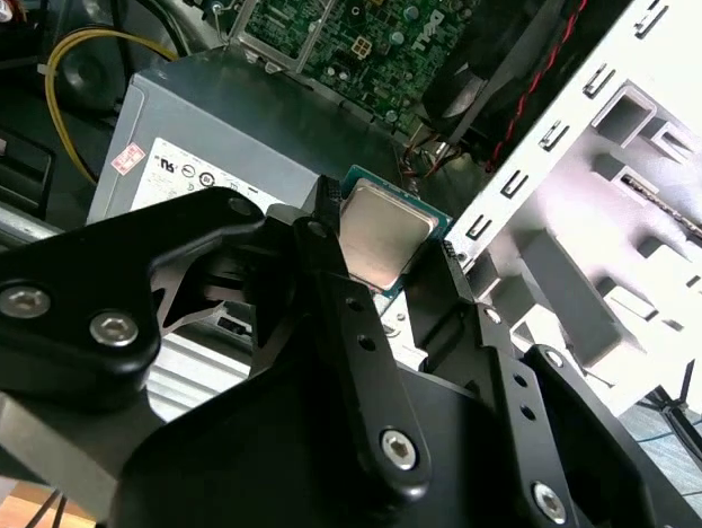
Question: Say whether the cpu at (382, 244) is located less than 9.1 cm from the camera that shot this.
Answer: No.

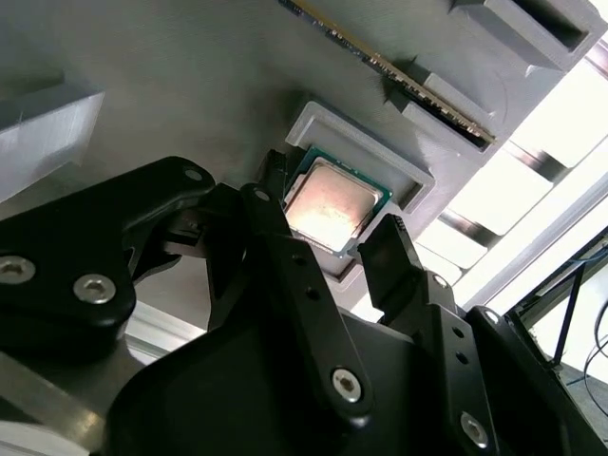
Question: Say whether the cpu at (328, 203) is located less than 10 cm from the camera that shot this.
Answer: No.

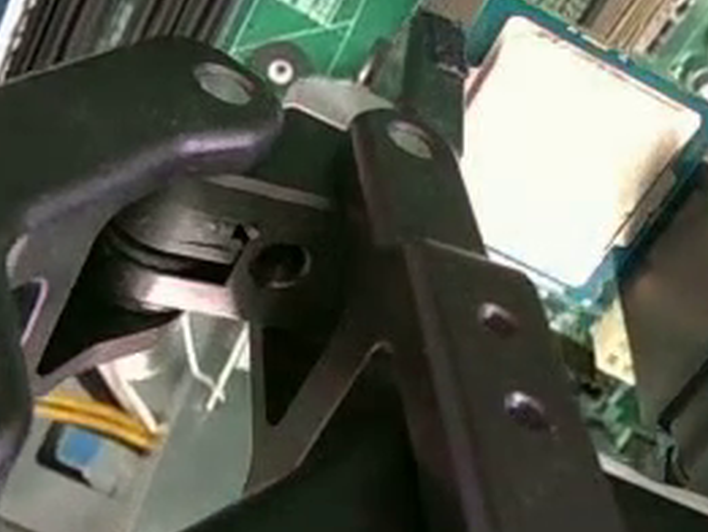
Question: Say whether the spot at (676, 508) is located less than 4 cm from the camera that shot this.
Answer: No.

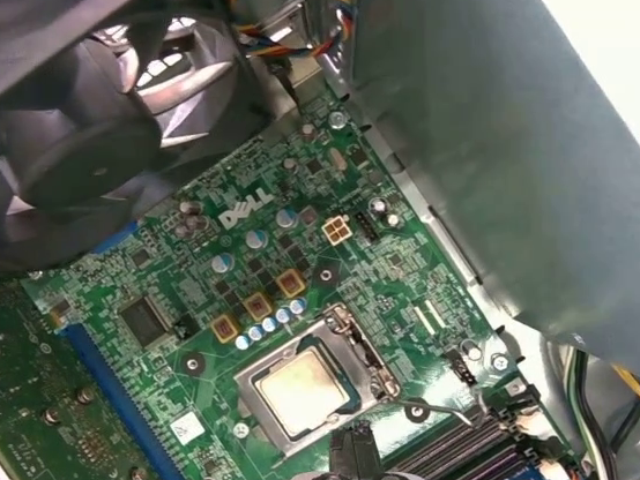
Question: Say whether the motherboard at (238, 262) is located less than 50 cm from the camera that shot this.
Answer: Yes.

